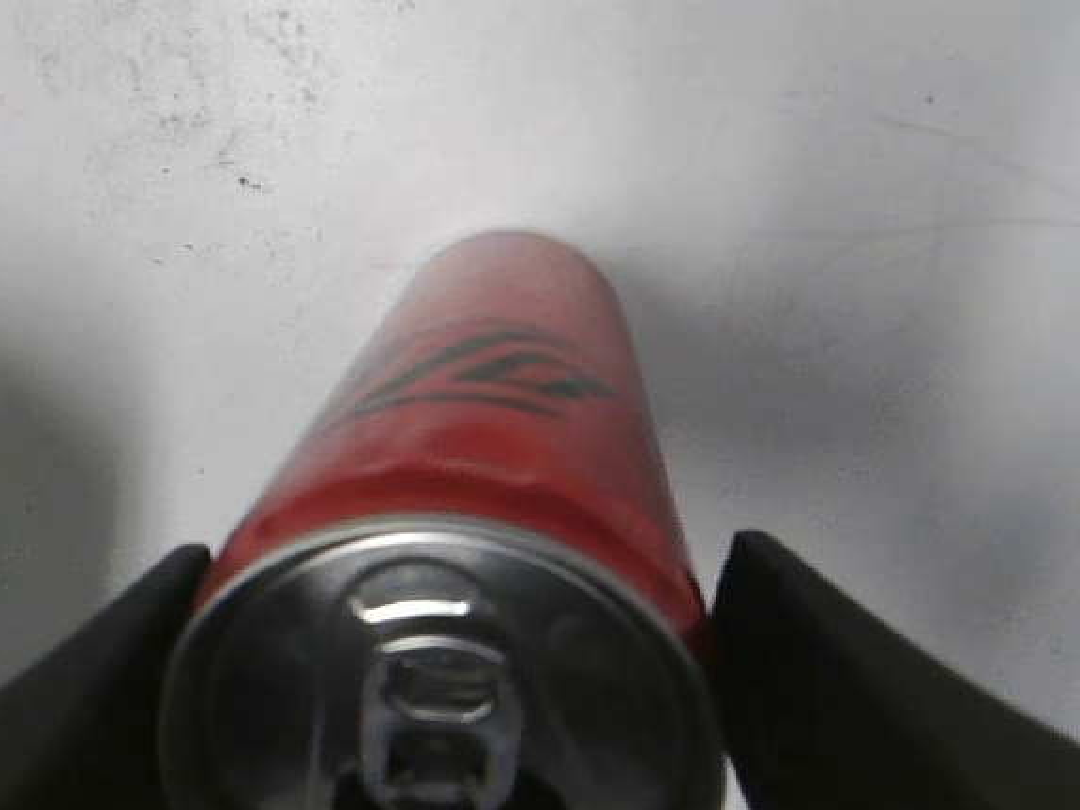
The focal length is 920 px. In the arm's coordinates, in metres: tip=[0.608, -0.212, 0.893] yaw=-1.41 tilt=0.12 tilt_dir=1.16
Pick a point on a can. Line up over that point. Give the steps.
Can: pixel (435, 693)
Going straight down, the gripper lands at: (470, 613)
Gap right in the image ≈ 0.000 m
Gap up in the image ≈ 0.012 m (as if seen from straight overhead; perspective puts the point's pixel below the landing spot)
Image right, in the arm's axes = (cos(yaw), sin(yaw)) = (cos(-1.41), sin(-1.41)) = (0.160, -0.987)
Image up, in the arm's axes = (-sin(yaw), cos(yaw)) = (0.987, 0.160)
Move = gap right * image right + gap up * image up = 0.000 * (0.160, -0.987) + 0.012 * (0.987, 0.160) = (0.012, 0.002) m
Goal = tip + move = (0.608, -0.212) + (0.012, 0.002) = (0.620, -0.210) m
Length of the move = sqrt(0.012^2 + 0.002^2) = 0.012 m
Lined up before moving (within 0.02 m)? 0.012 < 0.02, so yes
